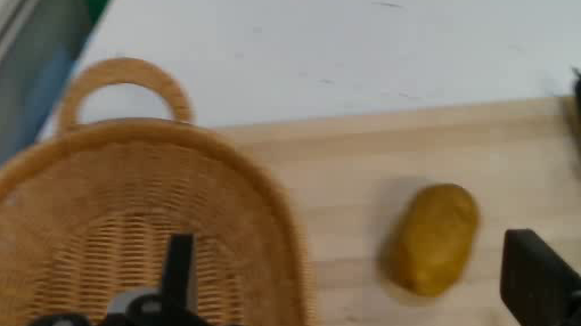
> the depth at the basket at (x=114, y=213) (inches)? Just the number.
22.5
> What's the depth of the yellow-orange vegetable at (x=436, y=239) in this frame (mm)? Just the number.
499
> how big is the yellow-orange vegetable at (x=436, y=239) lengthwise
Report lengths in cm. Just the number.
8.9
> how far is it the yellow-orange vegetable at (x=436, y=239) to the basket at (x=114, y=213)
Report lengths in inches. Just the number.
10.0
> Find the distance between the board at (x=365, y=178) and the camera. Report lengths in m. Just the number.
0.594
